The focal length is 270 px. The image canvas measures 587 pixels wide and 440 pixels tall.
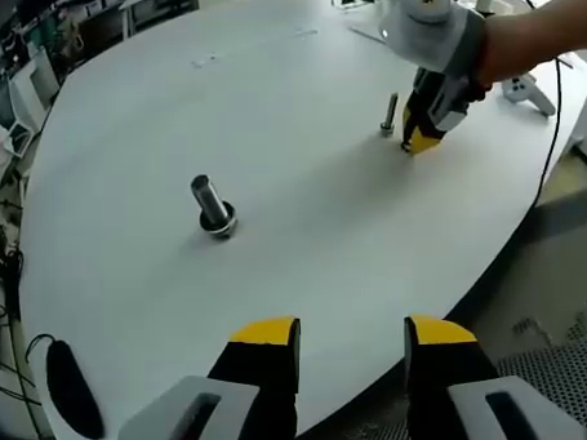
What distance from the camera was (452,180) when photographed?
27.9 centimetres

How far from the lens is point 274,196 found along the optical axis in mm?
287

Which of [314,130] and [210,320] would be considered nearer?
[210,320]

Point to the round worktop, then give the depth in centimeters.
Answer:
(305, 65), 43.6 centimeters

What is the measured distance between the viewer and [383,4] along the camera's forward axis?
0.703 m

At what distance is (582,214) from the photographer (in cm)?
18.3

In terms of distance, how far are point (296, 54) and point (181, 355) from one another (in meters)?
0.516

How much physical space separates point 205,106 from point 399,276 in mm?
364

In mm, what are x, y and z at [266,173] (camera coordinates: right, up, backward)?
(-31, 51, -304)

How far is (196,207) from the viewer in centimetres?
28.9

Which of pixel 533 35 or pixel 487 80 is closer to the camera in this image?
pixel 533 35

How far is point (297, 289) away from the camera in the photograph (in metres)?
0.233

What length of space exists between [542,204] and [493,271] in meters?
0.139

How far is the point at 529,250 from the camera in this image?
0.215m

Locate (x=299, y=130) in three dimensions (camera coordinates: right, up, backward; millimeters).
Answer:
(6, 113, -338)

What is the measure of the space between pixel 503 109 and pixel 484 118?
80 mm

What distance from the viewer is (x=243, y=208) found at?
0.282 metres

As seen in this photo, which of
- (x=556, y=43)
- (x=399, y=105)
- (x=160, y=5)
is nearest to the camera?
(x=556, y=43)
